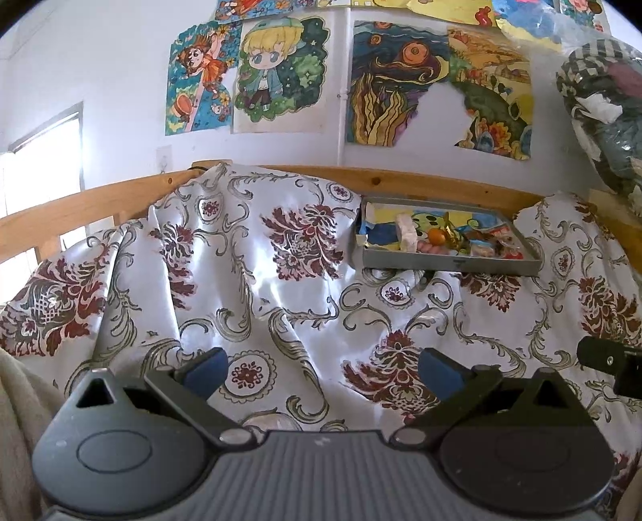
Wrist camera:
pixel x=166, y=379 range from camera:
0.083m
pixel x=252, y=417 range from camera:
0.250m
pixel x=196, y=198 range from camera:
0.481m
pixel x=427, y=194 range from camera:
0.674m
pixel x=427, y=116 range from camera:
0.657m
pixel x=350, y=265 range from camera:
0.521m
